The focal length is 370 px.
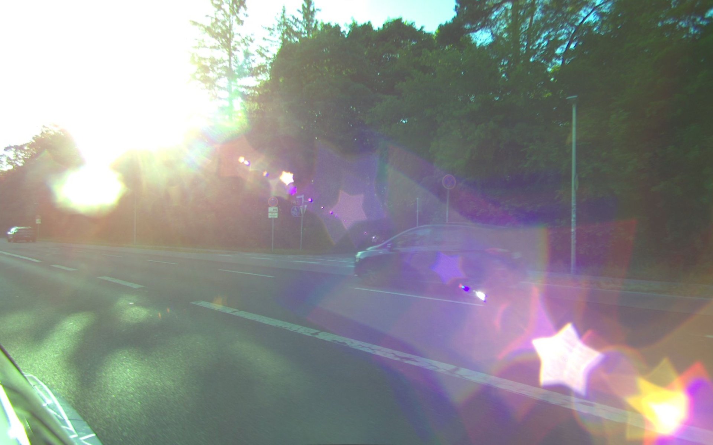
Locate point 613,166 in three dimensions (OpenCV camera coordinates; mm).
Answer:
(9029, -1823, 12734)

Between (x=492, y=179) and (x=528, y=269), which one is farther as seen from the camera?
(x=492, y=179)

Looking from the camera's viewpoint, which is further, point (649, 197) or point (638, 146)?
point (638, 146)

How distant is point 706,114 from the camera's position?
44.9ft

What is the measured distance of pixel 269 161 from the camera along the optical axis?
2390cm

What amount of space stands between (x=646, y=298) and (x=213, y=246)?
27.4m

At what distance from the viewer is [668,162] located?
39.7ft

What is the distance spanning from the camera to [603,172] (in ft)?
44.8

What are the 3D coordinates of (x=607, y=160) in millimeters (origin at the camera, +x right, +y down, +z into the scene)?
(9067, -2094, 13083)

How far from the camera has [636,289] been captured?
320 inches

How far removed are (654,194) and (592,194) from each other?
2291 millimetres

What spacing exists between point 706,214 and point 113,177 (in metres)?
45.2

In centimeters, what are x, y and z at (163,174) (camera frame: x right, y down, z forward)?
(-1645, -401, 3254)

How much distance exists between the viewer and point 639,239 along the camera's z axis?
12.2 m

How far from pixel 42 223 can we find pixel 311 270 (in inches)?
2572

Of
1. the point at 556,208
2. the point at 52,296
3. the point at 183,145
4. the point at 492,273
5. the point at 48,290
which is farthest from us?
the point at 183,145

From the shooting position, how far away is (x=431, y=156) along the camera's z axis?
1978cm

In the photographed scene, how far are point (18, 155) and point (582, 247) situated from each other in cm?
9294

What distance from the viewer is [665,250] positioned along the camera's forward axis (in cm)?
1224

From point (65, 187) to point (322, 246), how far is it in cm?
3853

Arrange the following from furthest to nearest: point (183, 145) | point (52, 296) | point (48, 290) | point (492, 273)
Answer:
point (183, 145) > point (48, 290) > point (52, 296) > point (492, 273)

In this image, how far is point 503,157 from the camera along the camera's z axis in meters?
18.7

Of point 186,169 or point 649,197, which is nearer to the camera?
point 649,197
